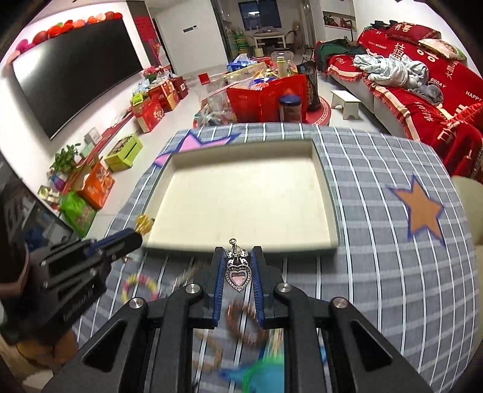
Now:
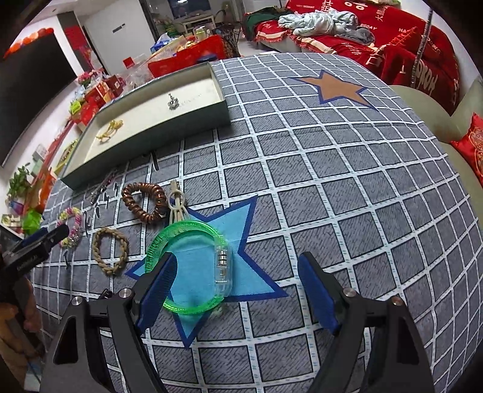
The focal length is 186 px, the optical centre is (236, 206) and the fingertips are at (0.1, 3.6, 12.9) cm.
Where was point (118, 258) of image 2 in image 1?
[209, 357]
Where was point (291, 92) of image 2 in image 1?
[387, 214]
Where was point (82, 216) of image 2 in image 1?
[160, 295]
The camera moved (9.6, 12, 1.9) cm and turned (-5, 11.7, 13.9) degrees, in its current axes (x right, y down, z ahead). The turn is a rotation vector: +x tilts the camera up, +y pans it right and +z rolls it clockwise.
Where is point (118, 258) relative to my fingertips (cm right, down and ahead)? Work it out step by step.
Match in image 1: (209, 357)
Lens distortion: too large to triangulate
Estimated depth ≈ 15.6 cm
Right of the camera ≈ -12.0 cm
Down from the camera ≈ 5.3 cm
Offset = (right, down, depth) - fingertips = (-12.0, 5.3, 15.6) - (0.1, 3.6, 12.9) = (-12.1, 1.7, 2.7) cm
Is that point where the fingertips would close? no
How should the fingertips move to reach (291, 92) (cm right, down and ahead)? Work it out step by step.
Match in image 1: (387, 214)
Lens distortion: too large to triangulate
Estimated depth ≈ 24.2 cm
Right of the camera ≈ 8.6 cm
Down from the camera ≈ -17.8 cm
Offset = (right, down, depth) - fingertips = (8.6, -17.8, 24.2) - (0.1, 3.6, 12.9) = (8.5, -21.4, 11.3) cm
Is that point where the fingertips would close? no
